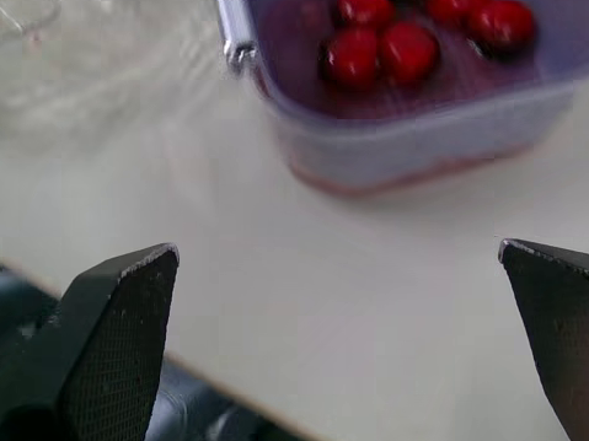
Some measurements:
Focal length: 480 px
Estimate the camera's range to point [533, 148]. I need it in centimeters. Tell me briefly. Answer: Point [533, 148] is at a depth of 23.7 centimeters.
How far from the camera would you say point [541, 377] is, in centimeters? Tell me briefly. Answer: From where the picture was taken, point [541, 377] is about 8.6 centimeters away.
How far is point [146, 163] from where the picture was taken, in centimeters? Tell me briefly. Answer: Measured from the camera, point [146, 163] is 27.1 centimeters away.
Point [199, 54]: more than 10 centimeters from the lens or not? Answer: Yes
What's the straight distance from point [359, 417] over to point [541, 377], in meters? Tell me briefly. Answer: distance from point [359, 417] to point [541, 377] is roughly 0.146 meters
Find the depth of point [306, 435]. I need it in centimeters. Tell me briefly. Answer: From the lens, point [306, 435] is about 21.9 centimeters away.
